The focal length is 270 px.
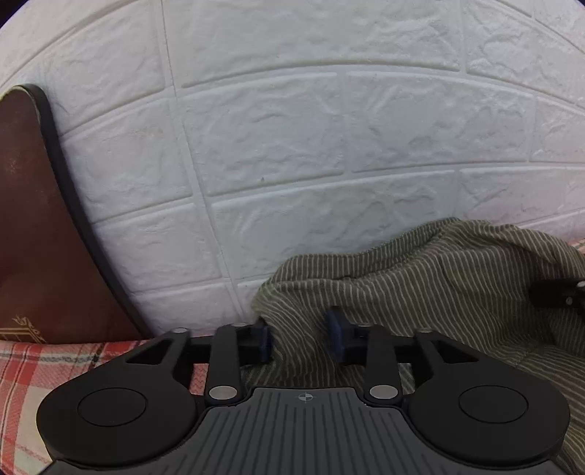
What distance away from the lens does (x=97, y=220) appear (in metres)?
0.161

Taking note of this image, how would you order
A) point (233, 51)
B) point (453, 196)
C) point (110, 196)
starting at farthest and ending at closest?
point (453, 196) > point (110, 196) > point (233, 51)

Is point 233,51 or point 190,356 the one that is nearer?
point 190,356

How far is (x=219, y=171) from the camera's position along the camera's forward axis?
16.2cm

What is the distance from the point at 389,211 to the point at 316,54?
0.122 metres

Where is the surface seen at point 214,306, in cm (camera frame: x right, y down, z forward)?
(-7.6, 5.0, 22.3)

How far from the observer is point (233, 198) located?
17.3 cm

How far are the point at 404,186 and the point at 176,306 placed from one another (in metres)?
0.210

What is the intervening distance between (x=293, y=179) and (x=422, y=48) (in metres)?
0.127

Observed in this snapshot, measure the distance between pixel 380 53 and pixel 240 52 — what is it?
0.084m

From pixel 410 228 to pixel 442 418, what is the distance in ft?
0.587

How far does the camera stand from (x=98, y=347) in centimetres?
20.6

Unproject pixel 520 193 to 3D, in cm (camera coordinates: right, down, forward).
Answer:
(22.0, -5.4, 20.8)

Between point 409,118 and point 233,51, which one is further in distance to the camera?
point 409,118

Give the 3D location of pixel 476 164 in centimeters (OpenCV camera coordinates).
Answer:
(14.2, -6.8, 18.4)

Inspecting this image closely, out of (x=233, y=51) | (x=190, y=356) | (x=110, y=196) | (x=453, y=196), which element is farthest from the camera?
(x=453, y=196)

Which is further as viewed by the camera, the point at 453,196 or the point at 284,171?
the point at 453,196

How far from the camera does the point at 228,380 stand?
6.3 centimetres

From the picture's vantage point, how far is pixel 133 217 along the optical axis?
6.57 inches

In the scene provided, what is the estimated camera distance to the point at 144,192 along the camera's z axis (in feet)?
0.521

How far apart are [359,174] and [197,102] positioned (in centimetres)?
11.4

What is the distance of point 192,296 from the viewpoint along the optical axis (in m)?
0.214

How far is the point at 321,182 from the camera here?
0.177 metres
